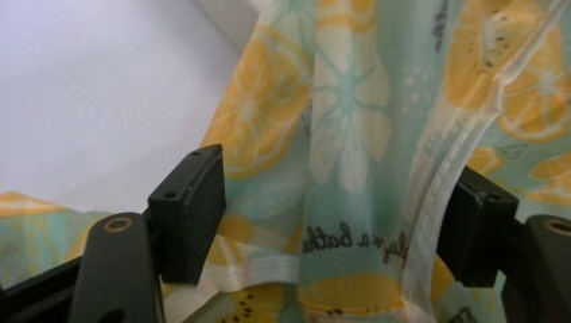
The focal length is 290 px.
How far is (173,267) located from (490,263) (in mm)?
78

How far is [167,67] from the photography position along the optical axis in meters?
0.133

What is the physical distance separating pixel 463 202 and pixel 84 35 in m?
0.161

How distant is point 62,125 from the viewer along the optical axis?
11.4 centimetres

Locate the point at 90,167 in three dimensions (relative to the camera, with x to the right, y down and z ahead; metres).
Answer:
(-0.075, 0.002, 0.111)

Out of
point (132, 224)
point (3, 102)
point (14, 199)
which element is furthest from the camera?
point (3, 102)

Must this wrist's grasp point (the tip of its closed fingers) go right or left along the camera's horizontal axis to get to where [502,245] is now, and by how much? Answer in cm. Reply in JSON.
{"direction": "right", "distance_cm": 4.2}

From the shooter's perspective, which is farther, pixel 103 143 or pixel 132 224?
pixel 103 143

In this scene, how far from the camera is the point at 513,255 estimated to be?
0.065 metres

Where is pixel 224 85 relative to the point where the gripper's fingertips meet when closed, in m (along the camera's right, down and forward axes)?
(-0.039, -0.038, 0.025)

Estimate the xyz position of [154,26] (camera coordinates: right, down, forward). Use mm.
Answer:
(-63, -65, 139)

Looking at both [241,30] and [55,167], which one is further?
[241,30]

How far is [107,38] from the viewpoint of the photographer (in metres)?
0.131

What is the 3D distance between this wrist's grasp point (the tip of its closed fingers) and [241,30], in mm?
70

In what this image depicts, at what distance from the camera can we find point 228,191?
0.097 meters

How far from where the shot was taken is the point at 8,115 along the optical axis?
0.366 feet

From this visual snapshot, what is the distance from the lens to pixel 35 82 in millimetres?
118

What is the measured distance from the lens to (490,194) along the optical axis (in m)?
0.069

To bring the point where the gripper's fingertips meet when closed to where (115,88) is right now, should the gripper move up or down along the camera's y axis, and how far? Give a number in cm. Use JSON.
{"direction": "up", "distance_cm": 3.4}

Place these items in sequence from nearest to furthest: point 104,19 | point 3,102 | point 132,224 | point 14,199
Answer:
1. point 132,224
2. point 14,199
3. point 3,102
4. point 104,19

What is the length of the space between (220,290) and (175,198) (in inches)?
1.37

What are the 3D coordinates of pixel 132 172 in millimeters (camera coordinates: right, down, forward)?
(-60, 4, 114)

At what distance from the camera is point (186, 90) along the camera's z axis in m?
0.132

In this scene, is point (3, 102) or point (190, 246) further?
point (3, 102)

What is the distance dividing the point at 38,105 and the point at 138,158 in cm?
4.4

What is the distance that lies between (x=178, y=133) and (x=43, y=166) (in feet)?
0.162
